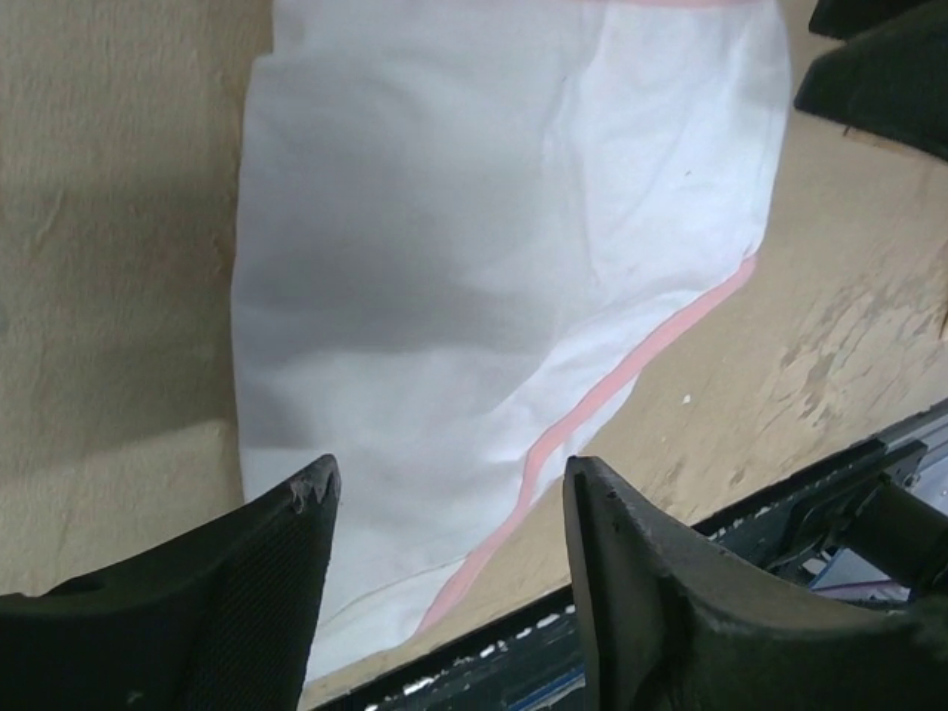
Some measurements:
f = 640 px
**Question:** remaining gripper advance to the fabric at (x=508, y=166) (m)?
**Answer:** 0.038

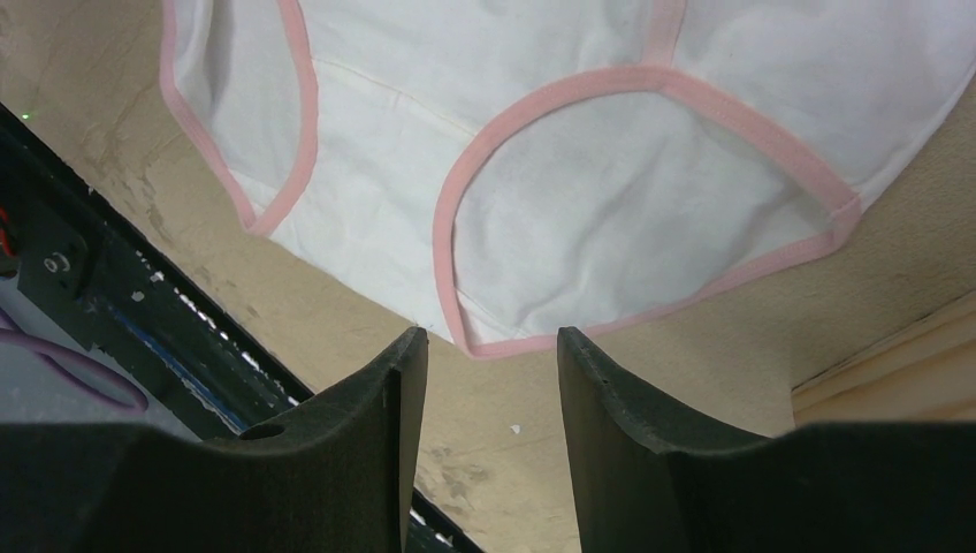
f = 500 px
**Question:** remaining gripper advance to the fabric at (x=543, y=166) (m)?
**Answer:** 0.068

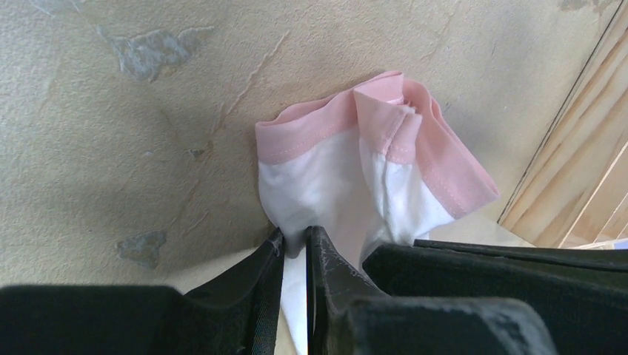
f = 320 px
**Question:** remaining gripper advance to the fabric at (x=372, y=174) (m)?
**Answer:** 0.006

